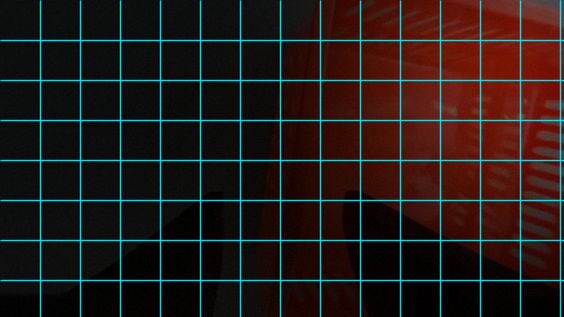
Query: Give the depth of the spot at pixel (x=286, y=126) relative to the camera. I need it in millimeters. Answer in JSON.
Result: {"result_mm": 120}
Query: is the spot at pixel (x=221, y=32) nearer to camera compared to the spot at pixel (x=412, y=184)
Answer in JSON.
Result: {"result": true}
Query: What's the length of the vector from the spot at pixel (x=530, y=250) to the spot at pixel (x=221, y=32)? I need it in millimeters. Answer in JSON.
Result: {"result_mm": 159}
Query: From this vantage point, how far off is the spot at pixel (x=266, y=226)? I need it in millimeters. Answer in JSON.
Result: {"result_mm": 143}
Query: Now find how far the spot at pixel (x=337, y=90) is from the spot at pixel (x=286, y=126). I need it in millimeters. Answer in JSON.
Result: {"result_mm": 44}
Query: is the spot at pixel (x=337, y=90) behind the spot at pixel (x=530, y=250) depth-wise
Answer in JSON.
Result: {"result": false}
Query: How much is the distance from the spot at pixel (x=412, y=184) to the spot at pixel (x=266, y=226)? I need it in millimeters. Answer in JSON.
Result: {"result_mm": 71}
